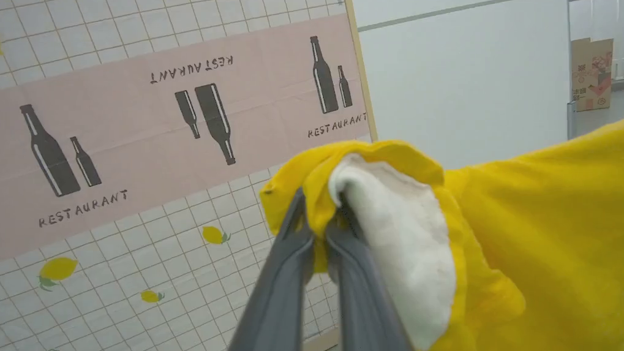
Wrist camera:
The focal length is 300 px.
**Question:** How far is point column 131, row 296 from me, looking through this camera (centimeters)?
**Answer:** ~66.3 centimeters

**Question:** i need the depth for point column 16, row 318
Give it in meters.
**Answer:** ~0.582 meters

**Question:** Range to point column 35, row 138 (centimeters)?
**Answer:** ~53.6 centimeters

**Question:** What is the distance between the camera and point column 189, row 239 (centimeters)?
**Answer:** ~68.6 centimeters

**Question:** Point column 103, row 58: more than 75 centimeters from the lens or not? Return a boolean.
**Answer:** false

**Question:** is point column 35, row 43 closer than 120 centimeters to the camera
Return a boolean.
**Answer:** true

